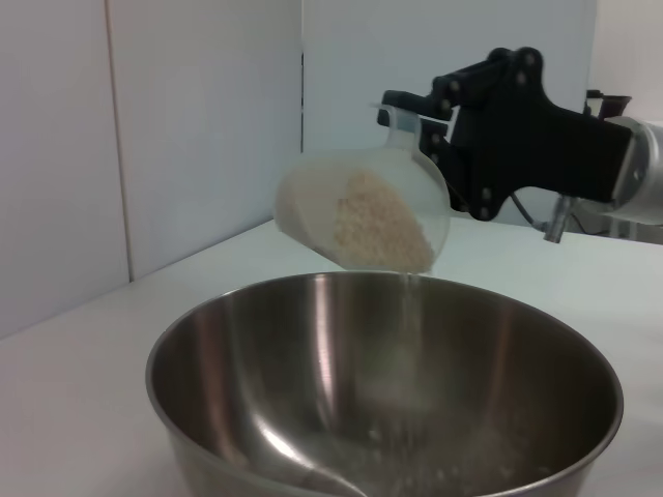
* **foreground pick, the point at (179, 178) vs the point at (276, 386):** the point at (276, 386)
* **the point at (40, 222) distance from viewpoint:** 524 millimeters
* **the point at (244, 266) z-depth:** 689 millimeters
